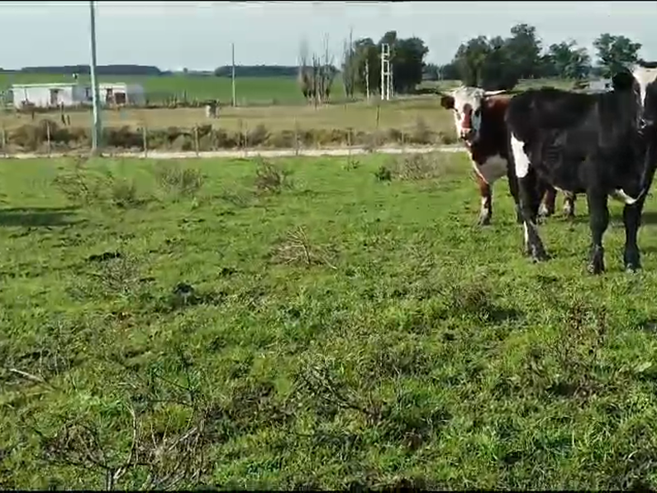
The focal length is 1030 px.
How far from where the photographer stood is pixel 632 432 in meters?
5.41

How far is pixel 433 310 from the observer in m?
7.96

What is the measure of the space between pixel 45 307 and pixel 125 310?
824mm

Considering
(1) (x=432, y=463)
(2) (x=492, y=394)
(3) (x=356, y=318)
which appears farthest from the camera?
(3) (x=356, y=318)

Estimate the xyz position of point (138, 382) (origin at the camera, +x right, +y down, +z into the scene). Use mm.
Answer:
(-1217, 871, 6664)

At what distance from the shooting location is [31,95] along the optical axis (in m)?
40.3

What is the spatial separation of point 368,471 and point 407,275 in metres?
4.72

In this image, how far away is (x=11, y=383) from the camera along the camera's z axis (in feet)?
23.4

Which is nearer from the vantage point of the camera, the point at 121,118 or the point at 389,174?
the point at 389,174

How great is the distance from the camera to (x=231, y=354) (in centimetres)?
731

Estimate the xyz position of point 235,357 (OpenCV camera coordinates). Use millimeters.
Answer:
(-650, 775, 7220)

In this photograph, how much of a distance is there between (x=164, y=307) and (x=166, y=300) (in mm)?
186

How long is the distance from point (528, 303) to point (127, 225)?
765cm

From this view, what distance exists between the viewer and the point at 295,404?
615 cm

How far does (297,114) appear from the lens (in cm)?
4080

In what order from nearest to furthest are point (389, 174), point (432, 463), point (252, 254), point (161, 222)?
point (432, 463)
point (252, 254)
point (161, 222)
point (389, 174)

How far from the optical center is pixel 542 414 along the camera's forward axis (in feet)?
18.9

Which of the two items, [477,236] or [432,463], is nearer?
[432,463]

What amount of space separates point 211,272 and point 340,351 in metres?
3.52

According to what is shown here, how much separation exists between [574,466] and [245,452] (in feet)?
5.67

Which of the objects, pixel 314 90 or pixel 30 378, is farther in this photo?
pixel 314 90

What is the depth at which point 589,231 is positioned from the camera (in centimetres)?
1193

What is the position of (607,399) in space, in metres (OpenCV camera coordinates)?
(1.61, 0.88, 5.89)
